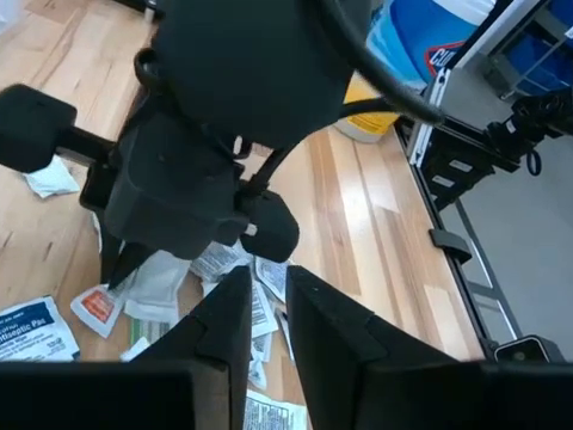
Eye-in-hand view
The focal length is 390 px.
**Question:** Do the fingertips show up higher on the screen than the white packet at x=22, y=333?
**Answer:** Yes.

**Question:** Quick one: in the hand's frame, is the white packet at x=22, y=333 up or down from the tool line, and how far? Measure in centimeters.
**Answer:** 8.6 centimeters down.

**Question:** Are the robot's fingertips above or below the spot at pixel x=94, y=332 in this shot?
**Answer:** Above.

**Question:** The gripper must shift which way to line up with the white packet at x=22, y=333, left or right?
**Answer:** Left.

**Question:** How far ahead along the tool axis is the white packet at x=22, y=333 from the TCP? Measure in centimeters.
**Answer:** 9.3 centimeters.

